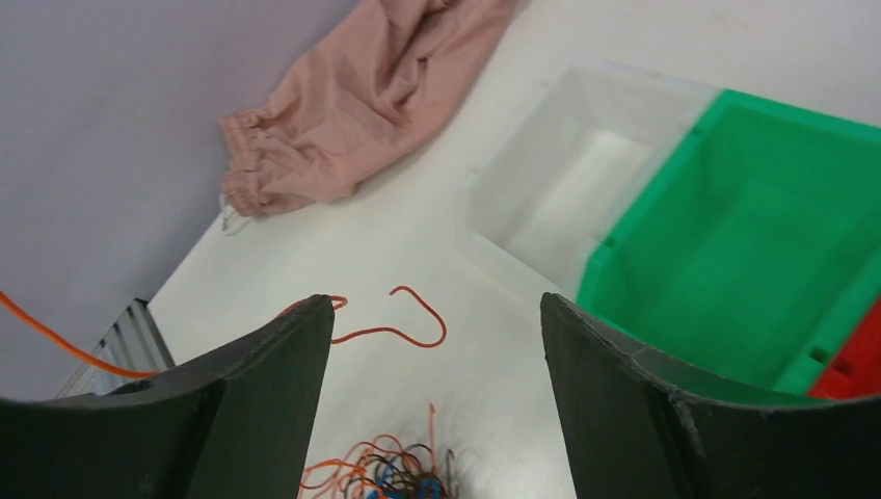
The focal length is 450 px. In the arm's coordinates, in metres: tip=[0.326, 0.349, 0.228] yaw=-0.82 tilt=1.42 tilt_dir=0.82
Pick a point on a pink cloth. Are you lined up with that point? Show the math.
Pink cloth: pixel (368, 96)
Where the gripper would land if lowered straight down: (572, 408)
Error right in the image: about -0.171 m
Error up in the image: about 0.354 m
Image right, in the arm's axes = (cos(yaw), sin(yaw)) = (cos(-0.82), sin(-0.82)) = (0.682, -0.731)
Image up, in the arm's axes = (-sin(yaw), cos(yaw)) = (0.731, 0.682)
Move = error right * image right + error up * image up = -0.171 * (0.682, -0.731) + 0.354 * (0.731, 0.682) = (0.142, 0.366) m
New position = tip + move = (0.326, 0.349) + (0.142, 0.366) = (0.468, 0.715) m
Distance to move = sqrt(0.142^2 + 0.366^2) = 0.393 m
Lined up (within 0.02 m)? 0.393 >= 0.02, so no
